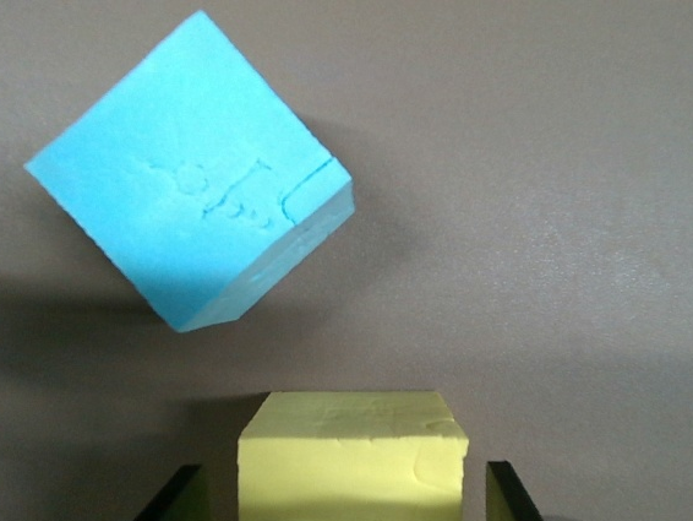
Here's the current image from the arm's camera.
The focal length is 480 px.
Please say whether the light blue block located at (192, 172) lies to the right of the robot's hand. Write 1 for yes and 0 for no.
0

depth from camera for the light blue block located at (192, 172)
About 4.8 inches.

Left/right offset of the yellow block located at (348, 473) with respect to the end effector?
0.1 inches right.

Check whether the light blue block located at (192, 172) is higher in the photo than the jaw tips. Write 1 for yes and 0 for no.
1.

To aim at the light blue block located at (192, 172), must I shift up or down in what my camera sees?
Up.

